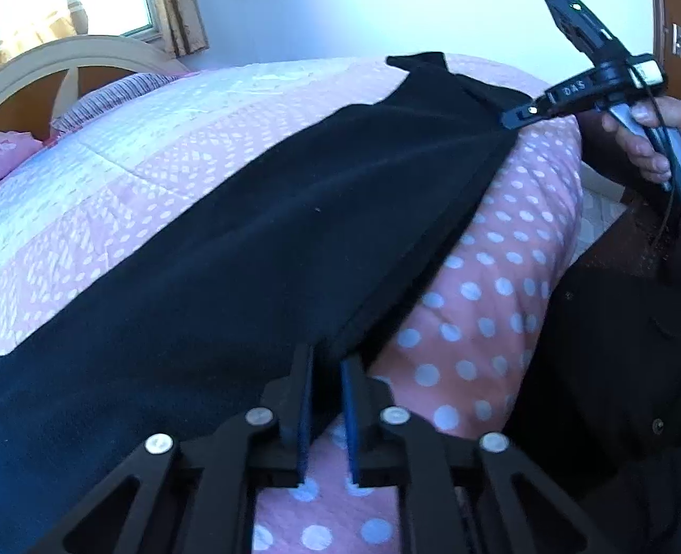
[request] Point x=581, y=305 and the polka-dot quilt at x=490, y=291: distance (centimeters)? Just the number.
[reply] 11.9
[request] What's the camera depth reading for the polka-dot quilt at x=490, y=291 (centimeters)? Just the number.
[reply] 14.2
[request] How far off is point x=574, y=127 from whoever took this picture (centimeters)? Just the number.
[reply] 31.2
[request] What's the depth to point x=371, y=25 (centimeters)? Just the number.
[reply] 126.4
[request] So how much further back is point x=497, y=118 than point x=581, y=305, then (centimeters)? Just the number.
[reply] 8.4
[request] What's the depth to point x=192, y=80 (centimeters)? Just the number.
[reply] 103.1
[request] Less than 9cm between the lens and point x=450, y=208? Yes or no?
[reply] no
